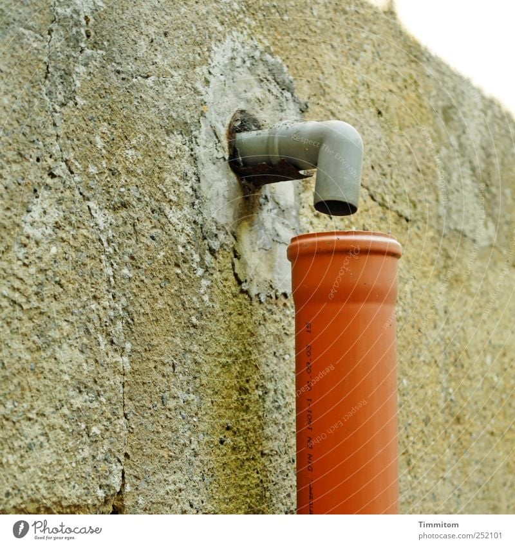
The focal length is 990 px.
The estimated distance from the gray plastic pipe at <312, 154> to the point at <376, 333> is 22.0 centimetres.
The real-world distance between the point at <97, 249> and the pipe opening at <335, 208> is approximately 27.9 centimetres.
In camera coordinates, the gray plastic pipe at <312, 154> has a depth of 113.8 centimetres.
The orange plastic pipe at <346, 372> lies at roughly 107.8 centimetres from the camera.
